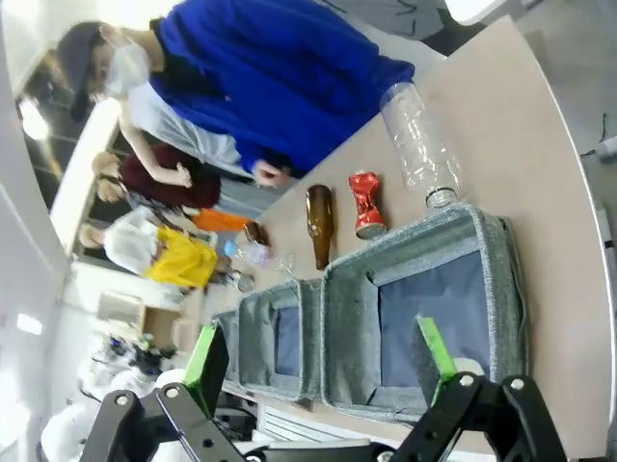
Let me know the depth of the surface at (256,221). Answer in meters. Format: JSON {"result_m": 1.143}
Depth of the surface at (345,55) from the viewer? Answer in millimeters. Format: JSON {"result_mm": 708}
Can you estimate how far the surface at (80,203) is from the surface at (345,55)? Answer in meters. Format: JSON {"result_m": 3.550}
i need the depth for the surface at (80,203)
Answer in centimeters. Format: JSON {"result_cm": 320.0}
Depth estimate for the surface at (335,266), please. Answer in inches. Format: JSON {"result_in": 20.8}
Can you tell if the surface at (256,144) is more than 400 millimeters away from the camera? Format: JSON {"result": true}
